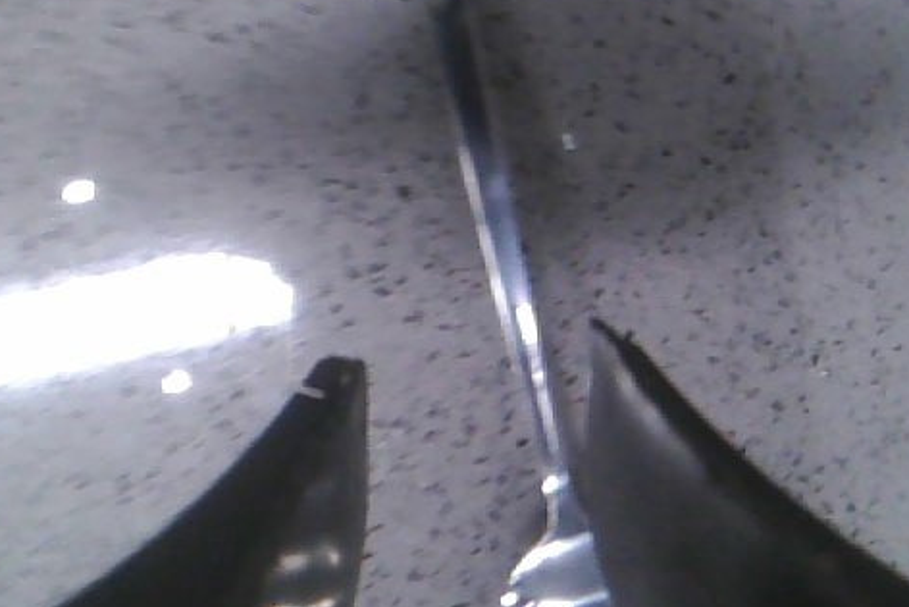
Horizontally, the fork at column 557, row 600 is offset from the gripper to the right.
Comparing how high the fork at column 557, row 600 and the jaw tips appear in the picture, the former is lower.
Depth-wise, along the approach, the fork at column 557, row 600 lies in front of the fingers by 2.5 inches.
